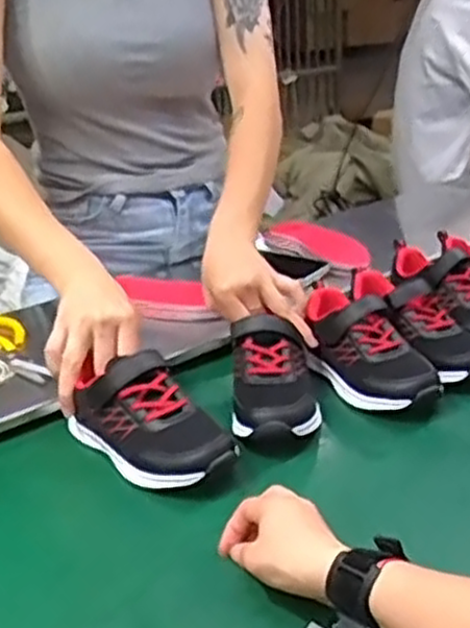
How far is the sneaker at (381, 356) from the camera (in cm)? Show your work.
Edges: (313, 290), (406, 411)
Actual size across the line of sight ≈ 16.3 cm
Apparent size = √((406 - 313)² + (411 - 290)²) = 153 px
Focal length ≈ 780 px
Distance from the camera = focal length × actual size / apparent size = 780 × 16.3 / 153 = 83.1 cm
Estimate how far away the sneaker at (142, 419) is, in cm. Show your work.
Edges: (87, 361), (197, 484)
Actual size across the line of sight ≈ 14.9 cm
Apparent size = √((197 - 87)² + (484 - 361)²) = 165 px
Distance from the camera = focal length × actual size / apparent size = 780 × 14.9 / 165 = 70.4 cm
